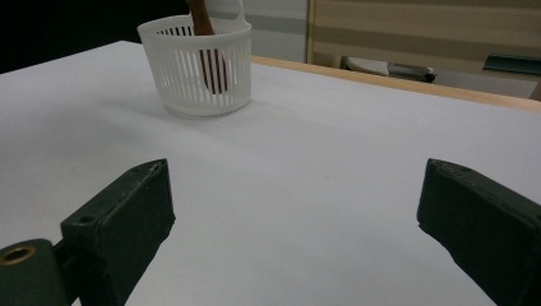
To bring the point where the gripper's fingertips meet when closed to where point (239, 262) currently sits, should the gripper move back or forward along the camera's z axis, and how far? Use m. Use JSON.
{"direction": "forward", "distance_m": 0.069}

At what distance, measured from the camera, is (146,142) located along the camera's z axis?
0.299 meters

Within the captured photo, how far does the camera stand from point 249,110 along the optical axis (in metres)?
0.354

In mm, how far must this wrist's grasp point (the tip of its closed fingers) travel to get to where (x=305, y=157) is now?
163

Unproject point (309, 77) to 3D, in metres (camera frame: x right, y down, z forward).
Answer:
(0.064, -0.121, 0.438)

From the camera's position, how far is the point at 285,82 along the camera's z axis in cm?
42.6

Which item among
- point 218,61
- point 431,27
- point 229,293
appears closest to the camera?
point 229,293

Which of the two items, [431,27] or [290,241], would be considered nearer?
[290,241]

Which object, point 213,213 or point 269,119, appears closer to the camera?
point 213,213

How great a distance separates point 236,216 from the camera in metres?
0.213

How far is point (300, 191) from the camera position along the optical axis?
9.19 inches

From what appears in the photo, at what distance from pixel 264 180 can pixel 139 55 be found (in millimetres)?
462

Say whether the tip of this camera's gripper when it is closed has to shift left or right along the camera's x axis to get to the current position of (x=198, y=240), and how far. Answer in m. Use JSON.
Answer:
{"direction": "left", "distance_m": 0.059}

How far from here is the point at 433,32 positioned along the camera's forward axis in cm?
118.0

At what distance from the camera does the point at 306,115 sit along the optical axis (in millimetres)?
341

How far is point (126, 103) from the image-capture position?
0.377 metres

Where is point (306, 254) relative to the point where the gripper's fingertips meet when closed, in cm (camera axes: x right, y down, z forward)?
(1.6, 5.9, 7.3)

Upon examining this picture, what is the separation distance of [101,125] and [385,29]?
130.9 centimetres

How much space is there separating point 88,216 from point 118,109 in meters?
0.352

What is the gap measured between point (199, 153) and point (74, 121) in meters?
0.185

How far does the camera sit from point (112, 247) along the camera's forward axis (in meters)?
0.063

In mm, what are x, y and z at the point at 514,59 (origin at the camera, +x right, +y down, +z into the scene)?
(973, -375, 1090)

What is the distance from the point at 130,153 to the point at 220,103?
0.112 m

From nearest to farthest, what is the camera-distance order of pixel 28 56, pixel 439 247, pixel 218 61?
pixel 439 247 < pixel 218 61 < pixel 28 56

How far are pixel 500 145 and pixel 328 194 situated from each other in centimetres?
19.8

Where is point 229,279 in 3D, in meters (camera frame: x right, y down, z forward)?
(-0.025, 0.079, 0.172)

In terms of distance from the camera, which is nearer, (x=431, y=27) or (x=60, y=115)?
(x=60, y=115)
